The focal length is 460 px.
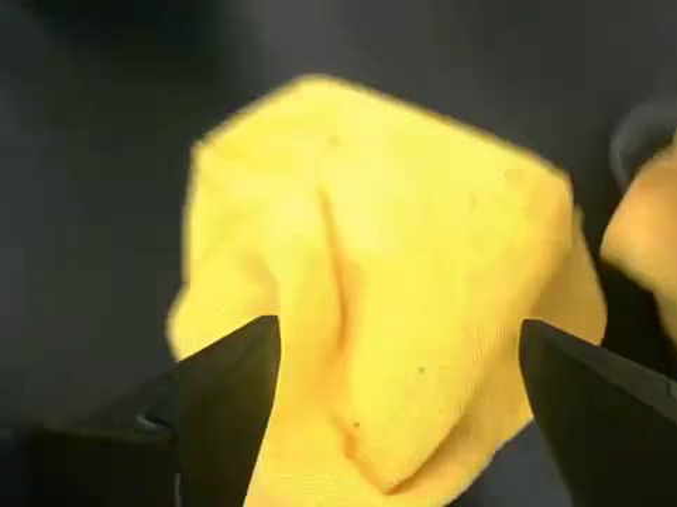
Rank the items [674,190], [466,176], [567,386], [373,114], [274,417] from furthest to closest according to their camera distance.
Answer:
[373,114] > [466,176] > [274,417] > [674,190] > [567,386]

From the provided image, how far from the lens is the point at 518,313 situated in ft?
0.64

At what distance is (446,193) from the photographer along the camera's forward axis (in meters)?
0.22

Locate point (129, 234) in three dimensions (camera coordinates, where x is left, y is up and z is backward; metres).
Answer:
(0.118, 0.011, -0.264)

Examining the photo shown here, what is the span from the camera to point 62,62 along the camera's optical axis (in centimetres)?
28.6

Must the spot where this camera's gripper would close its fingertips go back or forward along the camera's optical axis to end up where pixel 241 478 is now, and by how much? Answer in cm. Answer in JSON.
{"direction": "back", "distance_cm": 2.5}

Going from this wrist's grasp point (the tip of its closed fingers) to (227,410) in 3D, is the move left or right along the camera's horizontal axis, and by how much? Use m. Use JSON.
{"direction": "left", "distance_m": 0.033}

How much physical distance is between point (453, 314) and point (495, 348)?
23 millimetres

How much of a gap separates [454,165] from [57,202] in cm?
22.7

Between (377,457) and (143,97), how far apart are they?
0.24 meters

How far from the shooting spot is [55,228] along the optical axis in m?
0.27

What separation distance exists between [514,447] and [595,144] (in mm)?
165

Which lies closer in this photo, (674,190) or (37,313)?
(674,190)

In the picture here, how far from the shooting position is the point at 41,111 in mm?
282

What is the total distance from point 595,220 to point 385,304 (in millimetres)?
126

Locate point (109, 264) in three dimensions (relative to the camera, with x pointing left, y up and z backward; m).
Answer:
(0.129, -0.006, -0.263)

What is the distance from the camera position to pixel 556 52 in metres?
0.25

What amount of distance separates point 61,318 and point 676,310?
0.29 m

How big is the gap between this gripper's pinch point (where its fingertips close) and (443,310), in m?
0.09

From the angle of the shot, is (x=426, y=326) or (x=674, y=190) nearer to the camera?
(x=674, y=190)

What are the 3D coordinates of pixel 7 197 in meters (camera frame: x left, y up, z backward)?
(0.194, 0.033, -0.276)

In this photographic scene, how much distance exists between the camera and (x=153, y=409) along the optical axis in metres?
0.06

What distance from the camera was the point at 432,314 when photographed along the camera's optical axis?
19.7 centimetres

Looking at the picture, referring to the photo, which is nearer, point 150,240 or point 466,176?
point 466,176

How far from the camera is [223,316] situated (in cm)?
22.4

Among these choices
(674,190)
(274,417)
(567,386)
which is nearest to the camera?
(567,386)

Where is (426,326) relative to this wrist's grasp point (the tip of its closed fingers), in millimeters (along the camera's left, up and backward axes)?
(-22, -12, -87)
